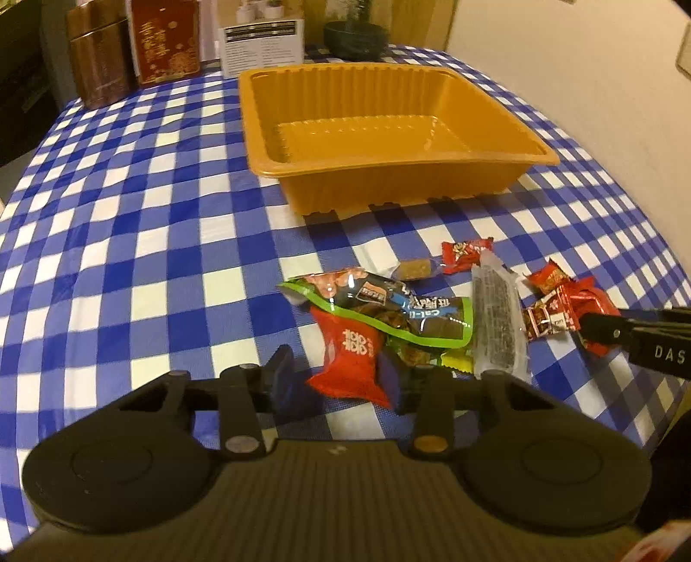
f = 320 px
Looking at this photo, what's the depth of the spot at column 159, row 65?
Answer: 15.0 inches from the camera.
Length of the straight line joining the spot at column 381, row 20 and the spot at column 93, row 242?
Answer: ~22.0 inches
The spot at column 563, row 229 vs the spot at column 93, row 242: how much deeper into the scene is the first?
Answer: Close to 2.2 inches.
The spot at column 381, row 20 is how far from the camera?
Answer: I'd estimate 17.4 inches.
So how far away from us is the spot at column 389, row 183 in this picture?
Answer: It's about 9.2 inches away.
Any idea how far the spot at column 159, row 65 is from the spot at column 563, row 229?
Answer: Around 23.9 inches, point to point.
